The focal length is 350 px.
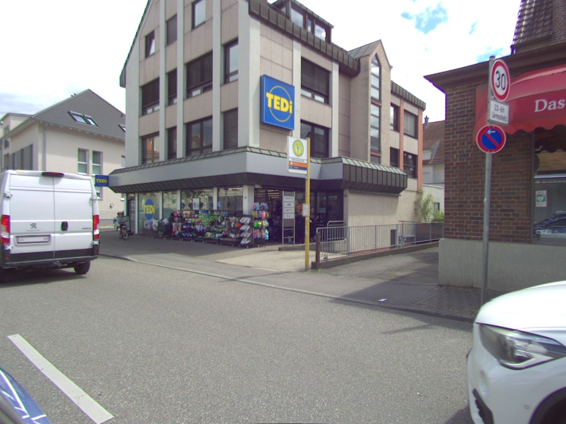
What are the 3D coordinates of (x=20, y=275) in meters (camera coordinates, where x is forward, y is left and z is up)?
(7.97, 5.82, -1.37)

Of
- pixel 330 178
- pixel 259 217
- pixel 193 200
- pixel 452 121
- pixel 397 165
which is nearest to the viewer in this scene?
pixel 452 121

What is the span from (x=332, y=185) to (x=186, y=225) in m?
7.36

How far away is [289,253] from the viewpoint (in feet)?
44.1

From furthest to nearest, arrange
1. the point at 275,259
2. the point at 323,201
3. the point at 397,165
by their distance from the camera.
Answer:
the point at 397,165
the point at 323,201
the point at 275,259

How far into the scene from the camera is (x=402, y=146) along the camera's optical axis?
25.7m

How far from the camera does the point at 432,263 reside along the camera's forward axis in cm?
1061

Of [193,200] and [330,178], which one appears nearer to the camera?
[330,178]

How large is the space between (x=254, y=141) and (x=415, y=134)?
17649 mm

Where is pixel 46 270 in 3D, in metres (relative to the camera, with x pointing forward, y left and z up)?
(7.82, 5.16, -1.25)

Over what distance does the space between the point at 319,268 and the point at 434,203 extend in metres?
21.4

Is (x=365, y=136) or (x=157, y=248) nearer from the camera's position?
(x=157, y=248)

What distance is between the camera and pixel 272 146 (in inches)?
626

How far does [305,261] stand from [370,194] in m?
8.33

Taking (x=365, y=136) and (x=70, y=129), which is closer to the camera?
(x=365, y=136)

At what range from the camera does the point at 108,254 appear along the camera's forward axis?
837 cm

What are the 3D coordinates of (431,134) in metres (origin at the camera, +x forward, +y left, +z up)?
(42.84, -18.19, 9.22)

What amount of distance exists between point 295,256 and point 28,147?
1105 inches

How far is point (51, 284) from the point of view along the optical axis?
804cm

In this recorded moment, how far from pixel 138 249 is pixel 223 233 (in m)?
3.74

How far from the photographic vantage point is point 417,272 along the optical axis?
9.11m

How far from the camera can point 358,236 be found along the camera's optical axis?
697 inches

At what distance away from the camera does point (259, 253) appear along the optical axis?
1342cm
